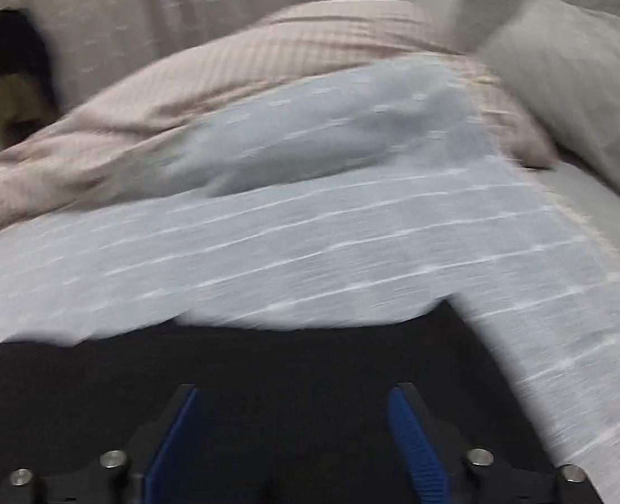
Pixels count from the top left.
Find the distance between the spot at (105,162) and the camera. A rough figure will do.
56 cm.
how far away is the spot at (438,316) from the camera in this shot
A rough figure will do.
26 cm.
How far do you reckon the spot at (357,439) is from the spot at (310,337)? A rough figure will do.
9 cm.
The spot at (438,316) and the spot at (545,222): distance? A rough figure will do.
22 cm.
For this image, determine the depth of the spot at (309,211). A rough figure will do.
43 cm.
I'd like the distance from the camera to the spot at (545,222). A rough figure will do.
34 cm.
